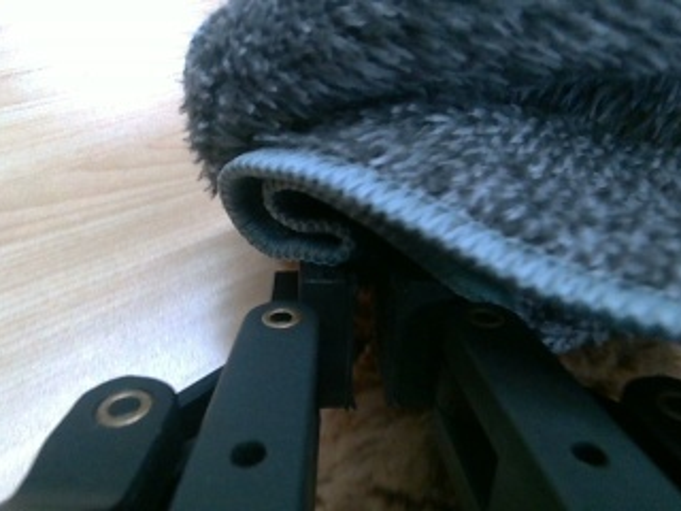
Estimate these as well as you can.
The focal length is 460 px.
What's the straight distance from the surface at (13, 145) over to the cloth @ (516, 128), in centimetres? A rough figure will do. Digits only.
21
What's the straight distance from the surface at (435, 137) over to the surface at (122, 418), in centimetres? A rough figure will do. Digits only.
6
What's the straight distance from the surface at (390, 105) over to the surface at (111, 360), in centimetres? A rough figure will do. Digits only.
14
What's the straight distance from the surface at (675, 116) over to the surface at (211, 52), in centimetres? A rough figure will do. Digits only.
8
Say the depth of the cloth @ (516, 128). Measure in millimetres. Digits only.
76
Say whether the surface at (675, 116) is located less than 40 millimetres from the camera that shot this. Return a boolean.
false
